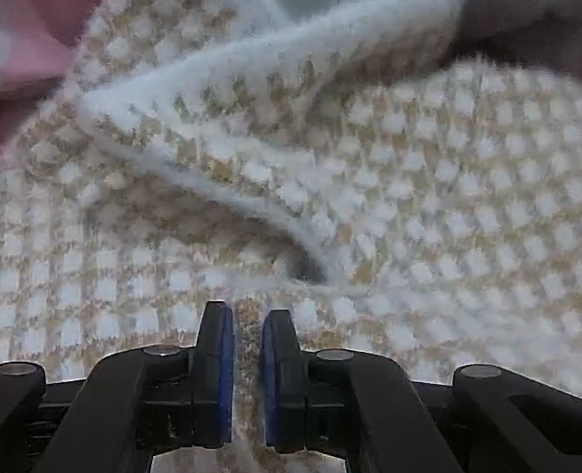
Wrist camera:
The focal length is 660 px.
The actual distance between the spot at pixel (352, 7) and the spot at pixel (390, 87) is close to 3 centimetres.
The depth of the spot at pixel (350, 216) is 20 centimetres.
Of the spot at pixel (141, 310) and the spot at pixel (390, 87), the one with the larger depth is the spot at pixel (390, 87).
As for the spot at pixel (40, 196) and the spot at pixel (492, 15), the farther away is the spot at pixel (492, 15).
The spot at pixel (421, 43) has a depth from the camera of 24 centimetres.
